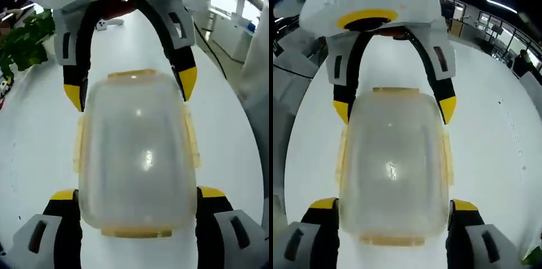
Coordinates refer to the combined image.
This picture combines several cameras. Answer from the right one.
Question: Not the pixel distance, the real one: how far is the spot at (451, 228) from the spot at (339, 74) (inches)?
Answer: 6.8

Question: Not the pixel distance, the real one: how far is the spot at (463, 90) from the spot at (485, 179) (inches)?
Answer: 8.9

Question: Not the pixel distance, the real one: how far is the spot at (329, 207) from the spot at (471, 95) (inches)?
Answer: 14.3

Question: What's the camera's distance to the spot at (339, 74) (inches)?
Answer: 3.8

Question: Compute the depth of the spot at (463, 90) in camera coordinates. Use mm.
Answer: 282

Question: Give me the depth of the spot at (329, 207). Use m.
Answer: 0.066

